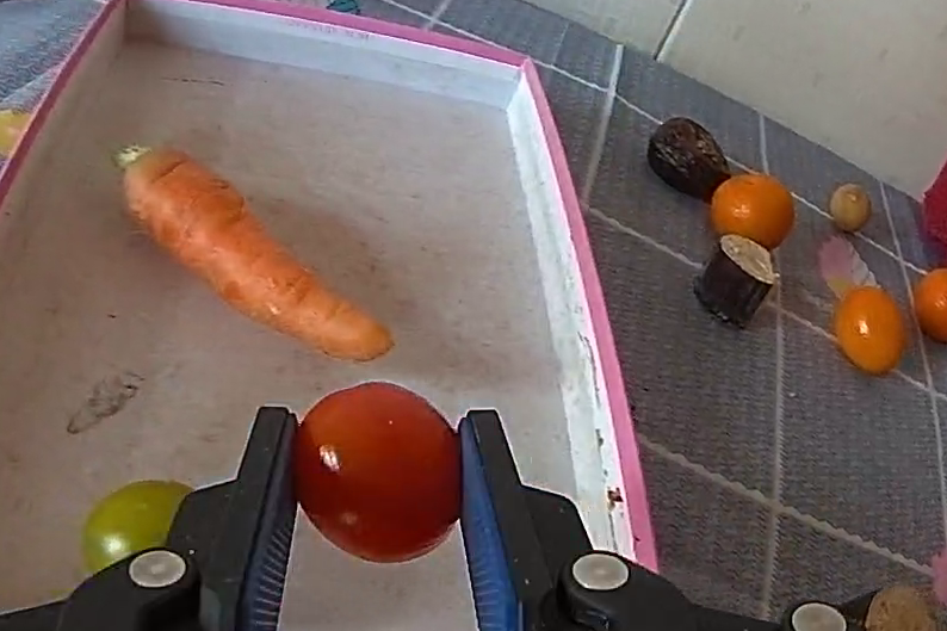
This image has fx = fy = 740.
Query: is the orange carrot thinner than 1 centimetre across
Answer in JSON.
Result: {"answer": false}
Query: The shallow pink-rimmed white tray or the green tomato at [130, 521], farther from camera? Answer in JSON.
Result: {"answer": "shallow pink-rimmed white tray"}
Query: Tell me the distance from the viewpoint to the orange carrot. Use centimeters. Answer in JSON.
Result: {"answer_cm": 21.4}
